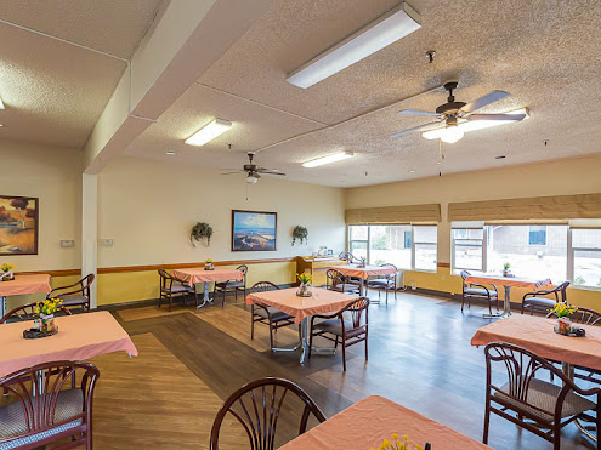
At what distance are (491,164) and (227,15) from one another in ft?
20.2

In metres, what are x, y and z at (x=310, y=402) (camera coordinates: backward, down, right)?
(-1.36, 0.77, 0.05)

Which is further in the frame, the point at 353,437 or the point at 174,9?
the point at 174,9

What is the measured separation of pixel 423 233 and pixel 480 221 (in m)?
1.42

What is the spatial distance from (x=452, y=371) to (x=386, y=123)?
296 cm

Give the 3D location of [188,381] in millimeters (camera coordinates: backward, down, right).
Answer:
(-3219, 1593, -1119)

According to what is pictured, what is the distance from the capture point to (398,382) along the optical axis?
3.11 metres

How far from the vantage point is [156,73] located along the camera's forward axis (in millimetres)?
2191

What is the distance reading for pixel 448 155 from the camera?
5.48 meters

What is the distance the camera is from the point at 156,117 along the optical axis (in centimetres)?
292

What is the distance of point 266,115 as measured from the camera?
377cm

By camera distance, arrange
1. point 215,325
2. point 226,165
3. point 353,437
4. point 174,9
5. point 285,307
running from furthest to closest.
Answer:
point 226,165 > point 215,325 > point 285,307 > point 174,9 > point 353,437

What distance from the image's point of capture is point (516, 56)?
7.92ft

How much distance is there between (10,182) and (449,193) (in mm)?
8284

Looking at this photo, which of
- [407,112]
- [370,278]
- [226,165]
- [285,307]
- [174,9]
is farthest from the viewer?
[370,278]

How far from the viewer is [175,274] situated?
6273 millimetres

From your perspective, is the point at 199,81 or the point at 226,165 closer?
the point at 199,81

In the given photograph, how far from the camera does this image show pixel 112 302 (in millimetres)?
6000

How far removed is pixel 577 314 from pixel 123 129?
23.1 ft

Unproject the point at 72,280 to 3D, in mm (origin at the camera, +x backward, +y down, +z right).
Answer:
(-5745, 995, -3981)

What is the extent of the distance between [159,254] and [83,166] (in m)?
2.02

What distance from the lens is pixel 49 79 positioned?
311 cm
